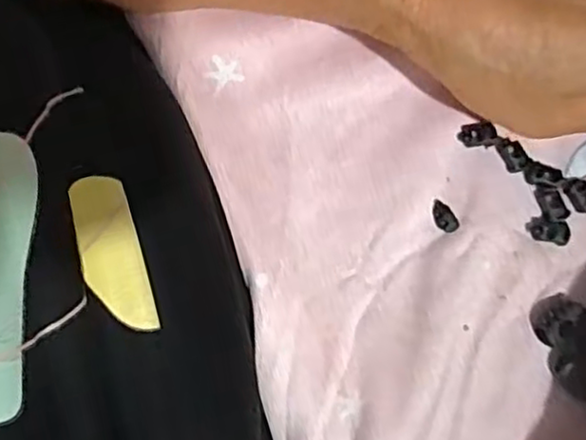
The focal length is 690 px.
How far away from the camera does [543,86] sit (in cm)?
27.0

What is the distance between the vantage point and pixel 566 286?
32.3cm

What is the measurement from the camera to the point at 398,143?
1.060 feet

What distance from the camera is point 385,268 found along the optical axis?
315 millimetres

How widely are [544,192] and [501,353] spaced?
7.5cm

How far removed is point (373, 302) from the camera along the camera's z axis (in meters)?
0.312

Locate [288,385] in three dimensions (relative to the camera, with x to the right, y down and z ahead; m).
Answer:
(-0.003, 0.068, 0.298)

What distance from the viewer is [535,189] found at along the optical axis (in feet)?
1.073

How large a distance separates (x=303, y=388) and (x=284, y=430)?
20 millimetres

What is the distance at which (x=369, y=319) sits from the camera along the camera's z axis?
31.1 centimetres

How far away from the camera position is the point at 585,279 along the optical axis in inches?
12.79

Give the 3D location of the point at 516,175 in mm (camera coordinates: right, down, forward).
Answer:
(102, -22, 327)

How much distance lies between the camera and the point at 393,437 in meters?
0.303

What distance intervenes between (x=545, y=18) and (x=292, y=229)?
5.27 inches

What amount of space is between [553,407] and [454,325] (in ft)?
0.176

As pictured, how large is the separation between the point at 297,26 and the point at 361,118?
5.3cm

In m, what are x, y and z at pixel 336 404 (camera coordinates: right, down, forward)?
(0.017, 0.076, 0.303)

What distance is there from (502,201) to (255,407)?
14.4cm
